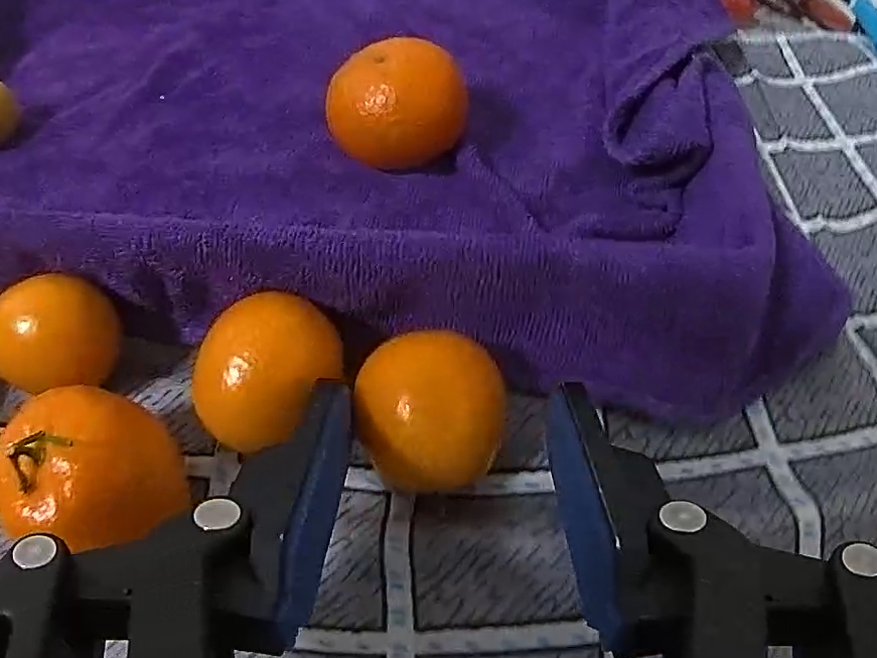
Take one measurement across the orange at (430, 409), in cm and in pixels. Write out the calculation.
Physical size ≈ 3.1 cm
Opposite edges: (426, 331), (435, 493)
Size in the image = √((435 − 426)² + (493 − 331)²) = 162 px
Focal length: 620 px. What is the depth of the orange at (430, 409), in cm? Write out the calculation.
Depth = focal length × physical size / size in the image = 620 × 3.1 / 162 = 11.9 cm
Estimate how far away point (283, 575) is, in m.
0.067
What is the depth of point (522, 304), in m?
0.128
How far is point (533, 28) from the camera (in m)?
0.245
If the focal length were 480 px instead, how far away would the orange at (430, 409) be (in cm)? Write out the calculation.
Depth = focal length × physical size / size in the image = 480 × 3.1 / 162 = 9.2 cm
